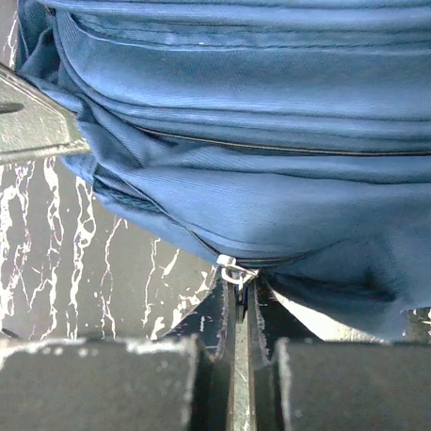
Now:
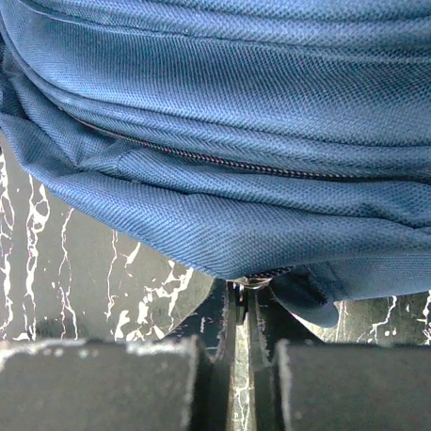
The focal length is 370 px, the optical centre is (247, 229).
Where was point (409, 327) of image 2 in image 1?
[416, 329]
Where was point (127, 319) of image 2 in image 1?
[162, 325]
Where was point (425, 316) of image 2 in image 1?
[430, 319]
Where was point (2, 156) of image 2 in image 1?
[56, 181]
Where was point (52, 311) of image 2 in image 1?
[93, 318]
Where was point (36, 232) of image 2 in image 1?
[82, 247]
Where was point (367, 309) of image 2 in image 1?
hidden
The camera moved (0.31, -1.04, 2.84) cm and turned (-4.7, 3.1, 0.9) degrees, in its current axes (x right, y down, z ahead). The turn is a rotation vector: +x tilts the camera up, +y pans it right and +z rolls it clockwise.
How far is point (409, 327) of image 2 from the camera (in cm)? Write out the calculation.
Match in image 1: (416, 329)
Lens distortion: small
Without the rotation = (416, 329) rotated by (4.7, -3.1, -0.9) degrees = (391, 293)
Shift in y = 293 - 327 = -34 px
Pixels from centre = 293 - 229 = 64 px
Depth = (focal length × move down - pixels from centre × move ahead) / shift = (370 × (-1.04) - 64 × 2.84) / (-34) = (-384.8 - 181.76) / (-34) = -566.56 / (-34) = 16.7 cm
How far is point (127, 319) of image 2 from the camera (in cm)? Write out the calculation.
Match in image 1: (162, 325)
Lens distortion: small
Without the rotation = (162, 325) rotated by (4.7, -3.1, -0.9) degrees = (144, 296)
Shift in y = 296 - 319 = -23 px
Pixels from centre = 296 - 229 = 67 px
Depth = (focal length × move down - pixels from centre × move ahead) / shift = (370 × (-1.04) - 67 × 2.84) / (-23) = (-384.8 - 190.28) / (-23) = -575.08 / (-23) = 25.0 cm
